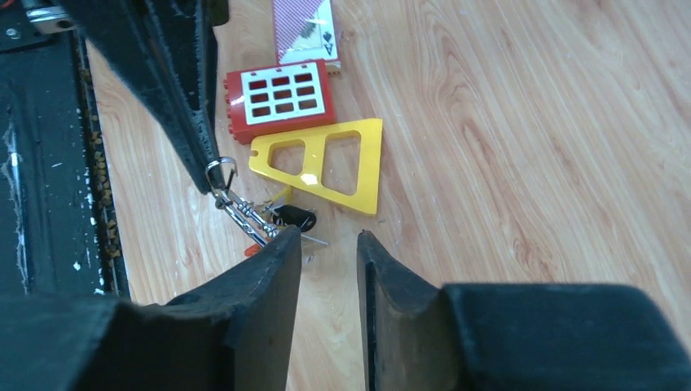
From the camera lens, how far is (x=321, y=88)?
0.330 meters

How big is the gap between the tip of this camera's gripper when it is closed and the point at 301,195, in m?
0.193

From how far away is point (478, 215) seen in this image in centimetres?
33.9

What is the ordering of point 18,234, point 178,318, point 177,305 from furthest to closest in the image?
point 18,234, point 177,305, point 178,318

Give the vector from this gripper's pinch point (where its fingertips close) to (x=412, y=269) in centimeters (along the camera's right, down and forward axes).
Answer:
(7.2, 5.2, 17.6)

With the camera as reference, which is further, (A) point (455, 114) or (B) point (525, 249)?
(A) point (455, 114)

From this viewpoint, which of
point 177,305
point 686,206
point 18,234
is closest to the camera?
point 177,305

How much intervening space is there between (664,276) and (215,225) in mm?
429

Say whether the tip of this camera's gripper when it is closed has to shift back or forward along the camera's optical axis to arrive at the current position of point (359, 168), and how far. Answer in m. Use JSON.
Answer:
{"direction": "forward", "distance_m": 0.184}

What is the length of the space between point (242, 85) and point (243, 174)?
0.084m

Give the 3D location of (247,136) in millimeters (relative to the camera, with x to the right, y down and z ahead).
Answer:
(-90, -54, 333)

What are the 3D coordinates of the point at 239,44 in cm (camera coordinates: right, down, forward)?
(-11.2, -16.3, 37.9)

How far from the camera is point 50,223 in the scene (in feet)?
1.078

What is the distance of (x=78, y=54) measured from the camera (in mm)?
374

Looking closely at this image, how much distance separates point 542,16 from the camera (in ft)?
1.296

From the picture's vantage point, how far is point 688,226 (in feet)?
1.116

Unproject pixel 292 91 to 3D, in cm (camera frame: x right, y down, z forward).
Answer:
(-4.7, -9.6, 32.9)

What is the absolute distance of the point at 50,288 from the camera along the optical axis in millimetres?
315

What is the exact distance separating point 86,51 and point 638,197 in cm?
59.7

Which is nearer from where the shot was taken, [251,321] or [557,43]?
[251,321]

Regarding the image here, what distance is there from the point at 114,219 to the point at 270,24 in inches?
10.24

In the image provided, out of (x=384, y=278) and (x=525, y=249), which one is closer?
(x=384, y=278)

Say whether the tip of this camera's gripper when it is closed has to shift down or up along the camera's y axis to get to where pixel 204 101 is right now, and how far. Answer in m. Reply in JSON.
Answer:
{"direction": "up", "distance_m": 0.053}

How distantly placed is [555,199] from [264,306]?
343 mm

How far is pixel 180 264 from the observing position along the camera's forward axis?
1.059ft

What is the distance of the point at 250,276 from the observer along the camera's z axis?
9.4 cm

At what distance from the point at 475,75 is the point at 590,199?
0.171 m
